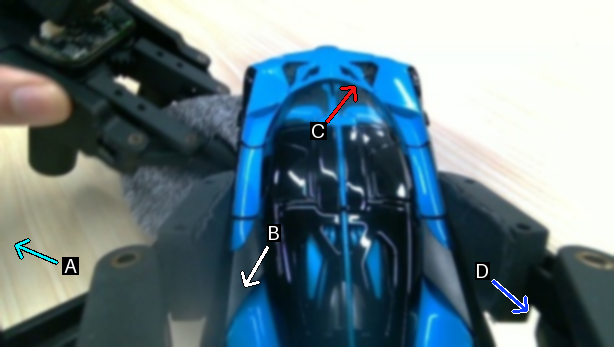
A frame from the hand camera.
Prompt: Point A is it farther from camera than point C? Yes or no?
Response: yes

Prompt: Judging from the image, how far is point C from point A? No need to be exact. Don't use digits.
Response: twenty-four centimetres

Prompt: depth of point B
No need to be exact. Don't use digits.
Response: seven centimetres

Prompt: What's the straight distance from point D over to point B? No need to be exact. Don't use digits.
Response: six centimetres

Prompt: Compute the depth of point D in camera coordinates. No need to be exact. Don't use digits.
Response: seven centimetres

